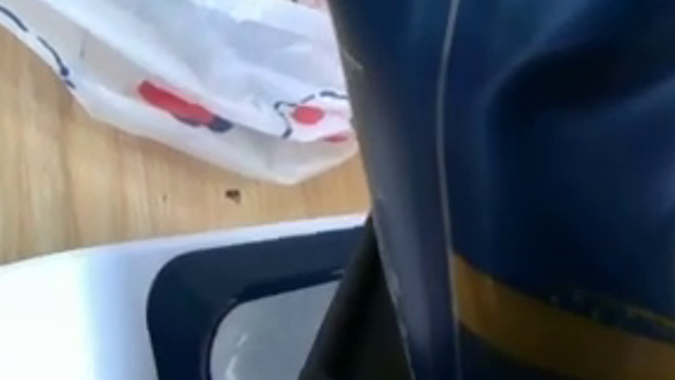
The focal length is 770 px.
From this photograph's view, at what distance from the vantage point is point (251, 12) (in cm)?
24.9

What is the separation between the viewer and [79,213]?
20.8 cm

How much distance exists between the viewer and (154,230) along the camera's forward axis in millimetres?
227

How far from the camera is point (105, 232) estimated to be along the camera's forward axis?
213mm

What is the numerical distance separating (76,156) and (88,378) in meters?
0.091

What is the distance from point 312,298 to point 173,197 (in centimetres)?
7.8

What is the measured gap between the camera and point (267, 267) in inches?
6.44

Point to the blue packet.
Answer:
(536, 71)

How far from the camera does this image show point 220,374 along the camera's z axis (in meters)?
0.149

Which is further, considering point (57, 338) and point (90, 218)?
point (90, 218)

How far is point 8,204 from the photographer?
19.4 cm

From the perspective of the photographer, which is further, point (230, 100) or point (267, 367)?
point (230, 100)

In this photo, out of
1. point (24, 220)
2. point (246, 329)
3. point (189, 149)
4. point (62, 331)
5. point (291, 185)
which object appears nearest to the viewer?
point (62, 331)

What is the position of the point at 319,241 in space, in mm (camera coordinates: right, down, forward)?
(-3, 12, 177)

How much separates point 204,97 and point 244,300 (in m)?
0.088

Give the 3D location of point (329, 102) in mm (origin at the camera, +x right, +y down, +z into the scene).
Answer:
(-2, -29, 259)

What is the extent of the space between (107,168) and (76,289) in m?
0.087

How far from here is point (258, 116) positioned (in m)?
0.242
